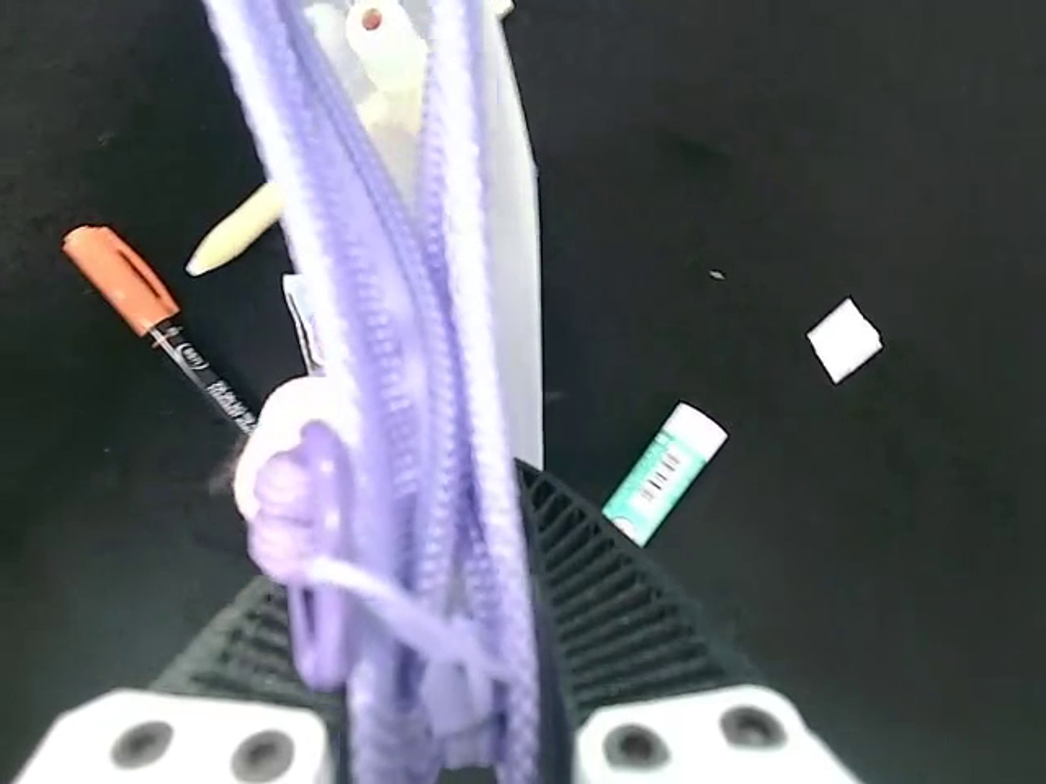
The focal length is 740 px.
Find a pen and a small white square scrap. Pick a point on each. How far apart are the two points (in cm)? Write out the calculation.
Pen: pixel (247, 237), depth ≈ 26.3 cm
Small white square scrap: pixel (845, 342), depth ≈ 29.0 cm
Gap across the image ≈ 22.7 cm
Depth gap = 29.0 - 26.3 = 2.7 cm
Distance = √(gap across the image² + depth gap²) = √(22.7² + 2.7²) = 22.9 cm
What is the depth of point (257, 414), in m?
0.273
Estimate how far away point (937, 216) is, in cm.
28.9
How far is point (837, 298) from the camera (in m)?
0.288
